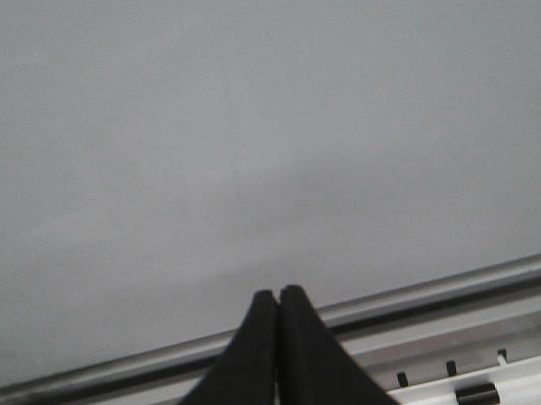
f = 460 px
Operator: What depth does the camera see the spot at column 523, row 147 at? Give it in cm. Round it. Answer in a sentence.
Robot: The distance between the lens and the spot at column 523, row 147 is 25 centimeters.
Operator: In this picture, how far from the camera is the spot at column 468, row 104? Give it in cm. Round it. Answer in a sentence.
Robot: In camera coordinates, the spot at column 468, row 104 has a depth of 23 centimeters.
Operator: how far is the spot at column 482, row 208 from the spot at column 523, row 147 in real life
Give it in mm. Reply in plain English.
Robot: Straight-line distance, the spot at column 523, row 147 to the spot at column 482, row 208: 42 millimeters.
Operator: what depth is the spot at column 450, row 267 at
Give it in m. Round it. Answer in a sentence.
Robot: The camera is separated from the spot at column 450, row 267 by 0.29 meters.
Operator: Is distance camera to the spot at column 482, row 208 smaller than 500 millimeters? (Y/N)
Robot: Y
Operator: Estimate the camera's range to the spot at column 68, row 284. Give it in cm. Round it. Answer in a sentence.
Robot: The spot at column 68, row 284 has a depth from the camera of 29 centimeters.
